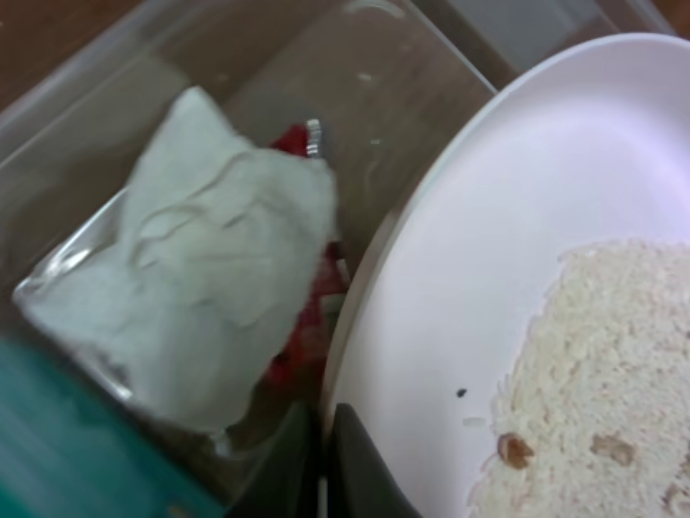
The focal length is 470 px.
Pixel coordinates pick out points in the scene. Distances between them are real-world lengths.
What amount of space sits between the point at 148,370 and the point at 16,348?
0.067 metres

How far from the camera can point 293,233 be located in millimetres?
223

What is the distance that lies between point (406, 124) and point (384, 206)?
56 mm

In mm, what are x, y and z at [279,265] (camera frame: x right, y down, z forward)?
(-32, 3, 222)

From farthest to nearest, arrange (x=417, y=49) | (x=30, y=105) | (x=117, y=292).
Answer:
(x=417, y=49), (x=30, y=105), (x=117, y=292)

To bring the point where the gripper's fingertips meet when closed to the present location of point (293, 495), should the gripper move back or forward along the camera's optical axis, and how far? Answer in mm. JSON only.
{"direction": "back", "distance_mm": 35}

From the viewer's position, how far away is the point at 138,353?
0.221 meters

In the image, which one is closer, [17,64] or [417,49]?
[17,64]

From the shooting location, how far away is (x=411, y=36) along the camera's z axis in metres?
0.303

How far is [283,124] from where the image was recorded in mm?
272

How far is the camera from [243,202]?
22.5 centimetres

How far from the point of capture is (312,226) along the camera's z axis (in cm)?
22.3

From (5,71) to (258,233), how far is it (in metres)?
0.164

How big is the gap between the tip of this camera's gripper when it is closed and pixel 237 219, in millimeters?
149

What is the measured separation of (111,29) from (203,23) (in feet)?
0.167

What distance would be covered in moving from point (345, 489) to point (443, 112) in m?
0.279

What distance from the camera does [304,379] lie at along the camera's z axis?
0.247m

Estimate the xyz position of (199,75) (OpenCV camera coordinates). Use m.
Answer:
(-0.083, -0.105, 0.261)

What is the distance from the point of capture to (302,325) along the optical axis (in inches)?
9.60

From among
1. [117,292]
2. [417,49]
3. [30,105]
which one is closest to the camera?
[117,292]

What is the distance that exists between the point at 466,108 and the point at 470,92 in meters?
0.012

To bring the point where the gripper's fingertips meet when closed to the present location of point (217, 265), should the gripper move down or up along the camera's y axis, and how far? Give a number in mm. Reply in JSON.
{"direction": "up", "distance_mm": 31}

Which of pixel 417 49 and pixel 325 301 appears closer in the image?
pixel 325 301

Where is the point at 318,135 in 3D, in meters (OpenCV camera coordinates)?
(-0.016, -0.073, 0.277)

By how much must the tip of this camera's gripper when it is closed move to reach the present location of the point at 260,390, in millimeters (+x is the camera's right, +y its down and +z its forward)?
(-39, 34, 147)

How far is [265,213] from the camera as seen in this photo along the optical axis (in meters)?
0.225
